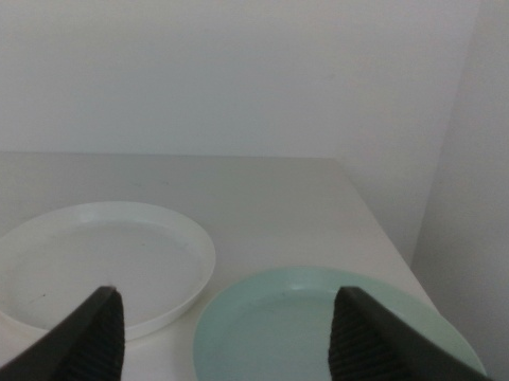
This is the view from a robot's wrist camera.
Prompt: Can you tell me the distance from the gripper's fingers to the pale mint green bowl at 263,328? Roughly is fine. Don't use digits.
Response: Twenty-five centimetres

